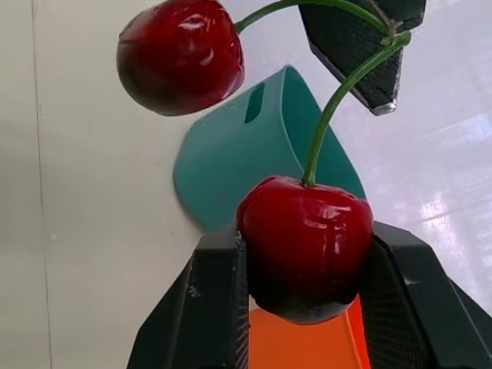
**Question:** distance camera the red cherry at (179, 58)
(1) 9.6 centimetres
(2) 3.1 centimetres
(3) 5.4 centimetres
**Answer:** (1)

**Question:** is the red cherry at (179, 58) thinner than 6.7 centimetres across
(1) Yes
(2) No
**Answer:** (1)

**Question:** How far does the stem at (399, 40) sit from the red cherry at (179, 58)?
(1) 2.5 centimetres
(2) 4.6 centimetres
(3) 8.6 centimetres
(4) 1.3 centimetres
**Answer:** (2)

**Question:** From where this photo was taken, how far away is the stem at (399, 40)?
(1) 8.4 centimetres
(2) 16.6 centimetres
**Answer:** (1)

